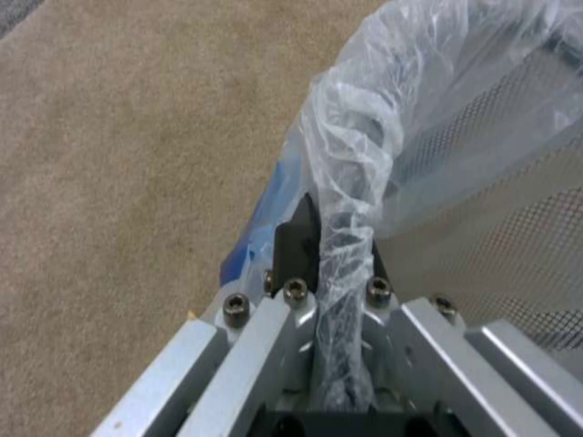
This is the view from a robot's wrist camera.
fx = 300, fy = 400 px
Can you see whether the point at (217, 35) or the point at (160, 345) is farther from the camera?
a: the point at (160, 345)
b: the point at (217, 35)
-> b
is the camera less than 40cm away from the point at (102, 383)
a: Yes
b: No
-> a
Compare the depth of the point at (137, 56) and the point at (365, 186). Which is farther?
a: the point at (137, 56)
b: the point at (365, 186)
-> a
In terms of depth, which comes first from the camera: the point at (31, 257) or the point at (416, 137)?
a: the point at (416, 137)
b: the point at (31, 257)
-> a
